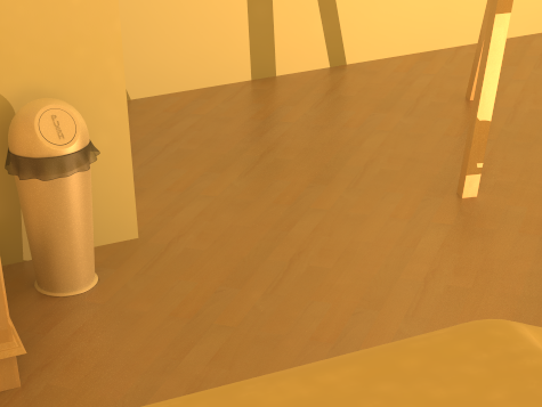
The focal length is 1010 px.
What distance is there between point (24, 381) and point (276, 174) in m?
1.45

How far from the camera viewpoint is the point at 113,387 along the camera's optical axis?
2.34 metres

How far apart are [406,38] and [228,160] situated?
5.20ft

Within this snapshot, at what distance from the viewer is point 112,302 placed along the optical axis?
273 centimetres

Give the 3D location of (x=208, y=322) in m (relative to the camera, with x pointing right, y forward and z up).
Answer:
(-0.16, 2.62, -0.31)

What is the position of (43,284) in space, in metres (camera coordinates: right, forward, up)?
(-0.63, 2.78, -0.22)

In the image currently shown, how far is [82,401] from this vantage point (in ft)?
7.49

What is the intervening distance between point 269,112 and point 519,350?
8.78 feet

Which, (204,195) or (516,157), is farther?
(516,157)

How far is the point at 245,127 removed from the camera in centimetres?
407

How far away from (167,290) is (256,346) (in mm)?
396

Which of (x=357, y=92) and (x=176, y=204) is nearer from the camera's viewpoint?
(x=176, y=204)

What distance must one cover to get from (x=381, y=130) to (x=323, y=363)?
95.5 inches

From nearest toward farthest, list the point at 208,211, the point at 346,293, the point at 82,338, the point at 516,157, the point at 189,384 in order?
the point at 189,384
the point at 82,338
the point at 346,293
the point at 208,211
the point at 516,157

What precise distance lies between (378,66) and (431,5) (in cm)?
42

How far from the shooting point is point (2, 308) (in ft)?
7.40

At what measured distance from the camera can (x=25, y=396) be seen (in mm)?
2307

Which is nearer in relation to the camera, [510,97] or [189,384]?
[189,384]

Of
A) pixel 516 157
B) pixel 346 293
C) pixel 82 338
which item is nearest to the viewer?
pixel 82 338

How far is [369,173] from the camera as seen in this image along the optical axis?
3.57 meters

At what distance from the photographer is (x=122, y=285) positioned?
2821mm

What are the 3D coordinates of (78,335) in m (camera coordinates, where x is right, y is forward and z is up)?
(-0.50, 2.57, -0.34)

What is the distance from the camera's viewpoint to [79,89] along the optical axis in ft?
9.42
